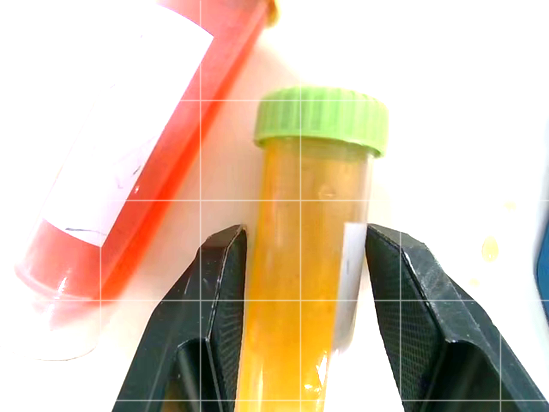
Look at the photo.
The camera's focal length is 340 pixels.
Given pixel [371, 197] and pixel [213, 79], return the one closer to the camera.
pixel [213, 79]
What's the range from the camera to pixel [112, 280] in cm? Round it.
9
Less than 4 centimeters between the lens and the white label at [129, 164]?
no
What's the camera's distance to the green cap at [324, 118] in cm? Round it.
8
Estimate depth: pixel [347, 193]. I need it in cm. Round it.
9
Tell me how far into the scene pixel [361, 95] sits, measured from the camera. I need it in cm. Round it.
8
